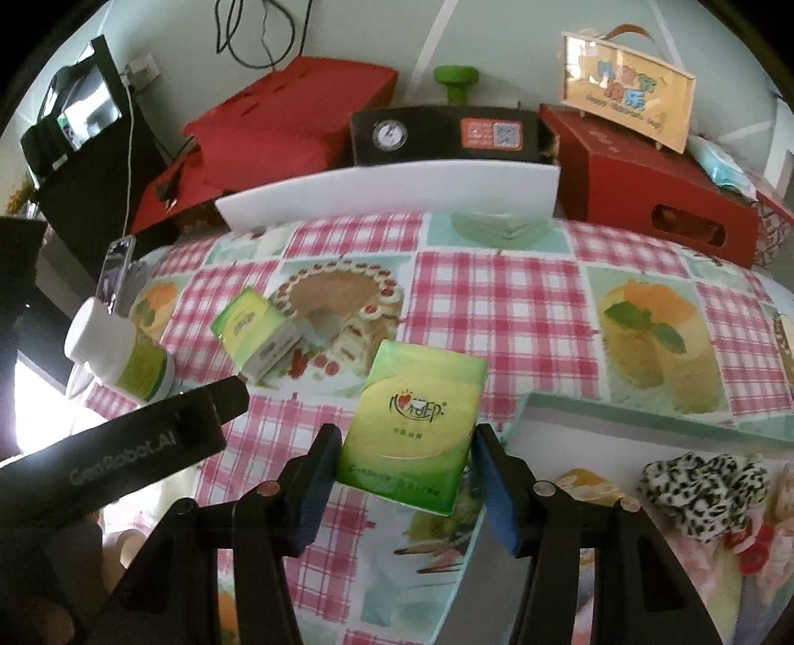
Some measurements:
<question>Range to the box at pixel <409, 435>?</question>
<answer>Roughly 10.5 cm</answer>
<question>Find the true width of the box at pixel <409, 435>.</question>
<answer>Roughly 4.4 cm</answer>
